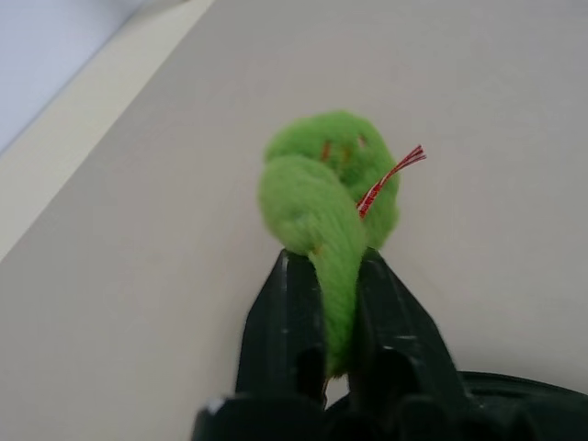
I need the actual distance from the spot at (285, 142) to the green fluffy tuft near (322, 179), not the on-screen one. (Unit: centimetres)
~1.6cm

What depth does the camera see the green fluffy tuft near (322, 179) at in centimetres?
~8.5cm

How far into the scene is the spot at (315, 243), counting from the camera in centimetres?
~7.4cm

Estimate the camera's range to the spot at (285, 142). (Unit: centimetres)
~9.3cm

